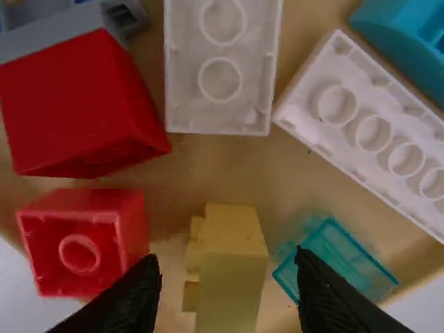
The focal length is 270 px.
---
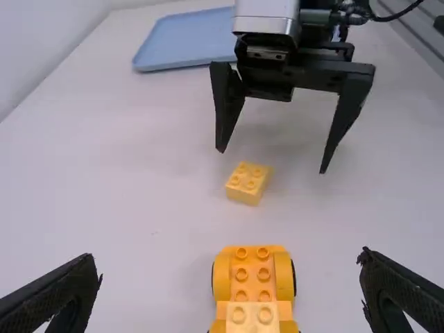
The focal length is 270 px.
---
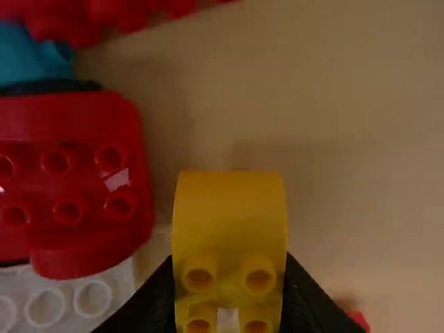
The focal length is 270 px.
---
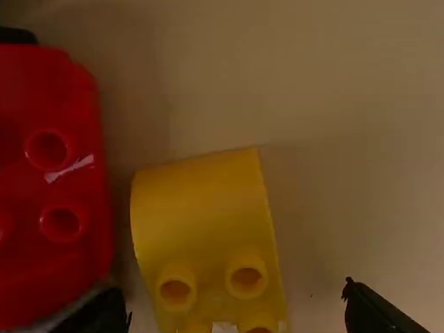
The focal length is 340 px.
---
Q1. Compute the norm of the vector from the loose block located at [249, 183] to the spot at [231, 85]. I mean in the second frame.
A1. A string stretched from the loose block located at [249, 183] to the spot at [231, 85] would measure 3.6 inches.

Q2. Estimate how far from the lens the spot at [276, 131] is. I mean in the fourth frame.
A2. The distance from the camera to the spot at [276, 131] comes out to 3.6 inches.

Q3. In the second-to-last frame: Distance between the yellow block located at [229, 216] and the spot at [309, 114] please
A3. The 3D distance between the yellow block located at [229, 216] and the spot at [309, 114] comes to 2.0 inches.

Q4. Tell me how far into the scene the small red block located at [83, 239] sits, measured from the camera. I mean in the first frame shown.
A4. In camera coordinates, the small red block located at [83, 239] has a depth of 3.1 inches.

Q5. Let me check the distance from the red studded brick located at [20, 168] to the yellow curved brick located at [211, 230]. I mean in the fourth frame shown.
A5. As the crow flies, the red studded brick located at [20, 168] to the yellow curved brick located at [211, 230] is 1.6 inches.

